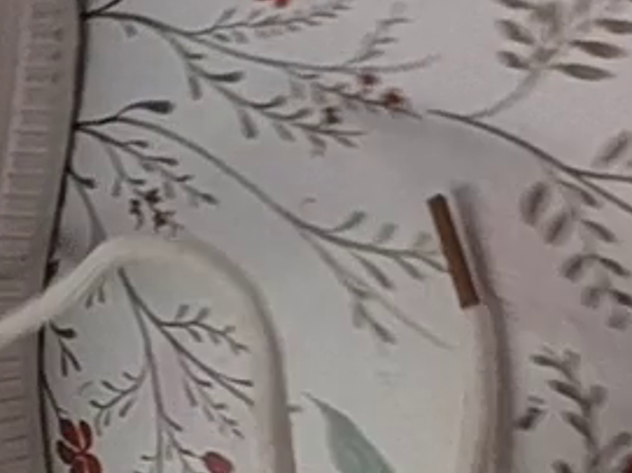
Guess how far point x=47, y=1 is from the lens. Somewhere near 17.6 cm.
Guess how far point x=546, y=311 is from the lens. Somewhere near 11.9 cm.
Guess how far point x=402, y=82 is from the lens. Somewhere near 13.4 cm.
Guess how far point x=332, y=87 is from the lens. Somewhere near 14.3 cm.
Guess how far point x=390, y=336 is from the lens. Somewhere near 13.6 cm.
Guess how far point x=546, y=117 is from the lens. Somewhere near 11.9 cm.
